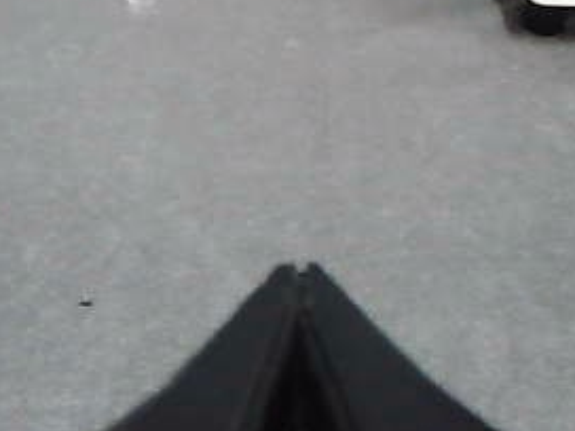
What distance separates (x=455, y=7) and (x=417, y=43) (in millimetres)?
39

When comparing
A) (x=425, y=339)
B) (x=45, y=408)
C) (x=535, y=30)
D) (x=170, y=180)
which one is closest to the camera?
(x=45, y=408)

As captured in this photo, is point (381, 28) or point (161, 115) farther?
point (381, 28)

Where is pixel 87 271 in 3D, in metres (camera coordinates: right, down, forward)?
(-0.062, 0.017, 0.302)

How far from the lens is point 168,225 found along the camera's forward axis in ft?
1.049

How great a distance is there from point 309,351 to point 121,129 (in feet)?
0.862

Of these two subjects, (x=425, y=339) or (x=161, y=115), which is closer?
(x=425, y=339)

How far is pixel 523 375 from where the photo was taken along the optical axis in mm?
275

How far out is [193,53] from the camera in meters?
0.403

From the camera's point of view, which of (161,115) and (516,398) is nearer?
(516,398)

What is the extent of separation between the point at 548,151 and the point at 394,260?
0.087 m

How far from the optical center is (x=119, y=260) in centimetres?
30.6

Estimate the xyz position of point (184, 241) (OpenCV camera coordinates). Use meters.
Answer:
(-0.033, 0.008, 0.314)

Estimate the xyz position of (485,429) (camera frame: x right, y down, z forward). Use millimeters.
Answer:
(17, 19, 87)

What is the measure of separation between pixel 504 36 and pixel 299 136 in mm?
119

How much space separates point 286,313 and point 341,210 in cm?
21.4

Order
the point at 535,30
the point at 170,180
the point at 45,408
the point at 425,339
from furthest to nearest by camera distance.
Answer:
1. the point at 535,30
2. the point at 170,180
3. the point at 425,339
4. the point at 45,408

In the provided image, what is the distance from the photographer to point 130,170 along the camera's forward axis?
34.1 cm

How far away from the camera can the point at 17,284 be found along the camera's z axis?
0.298 m

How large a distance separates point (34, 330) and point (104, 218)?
5.0 cm

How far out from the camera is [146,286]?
0.298 m

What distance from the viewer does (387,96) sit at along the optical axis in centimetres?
38.0

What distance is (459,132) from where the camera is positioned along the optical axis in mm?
364
